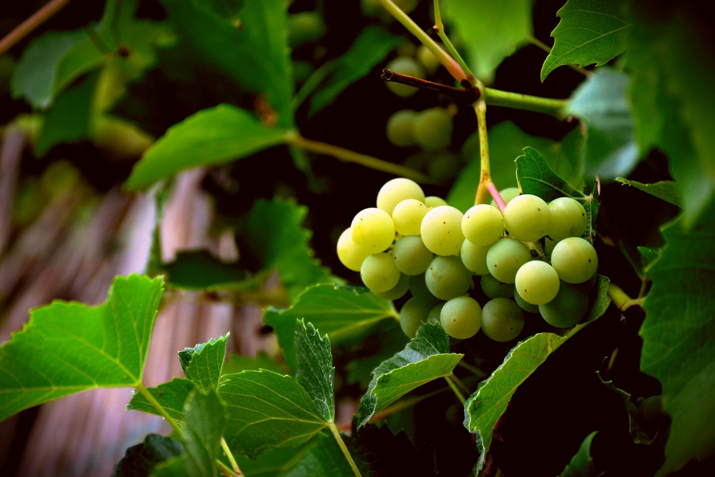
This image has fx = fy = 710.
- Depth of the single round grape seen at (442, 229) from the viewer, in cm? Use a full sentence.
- The single round grape seen at (442, 229) has a depth from the camera of 20.7 centimeters.
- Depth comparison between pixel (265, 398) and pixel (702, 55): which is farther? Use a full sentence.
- Of pixel (265, 398) and pixel (702, 55), the more distant from the viewpoint is pixel (265, 398).
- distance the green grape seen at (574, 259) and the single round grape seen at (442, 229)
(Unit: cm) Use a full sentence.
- Between the green grape seen at (574, 259) and the single round grape seen at (442, 229), the distance is 3.8 centimeters.
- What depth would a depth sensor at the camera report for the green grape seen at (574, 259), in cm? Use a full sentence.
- In camera coordinates, the green grape seen at (574, 259) has a depth of 19.3 centimeters.
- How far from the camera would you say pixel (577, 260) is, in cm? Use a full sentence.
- Pixel (577, 260) lies at roughly 19.3 centimeters from the camera.
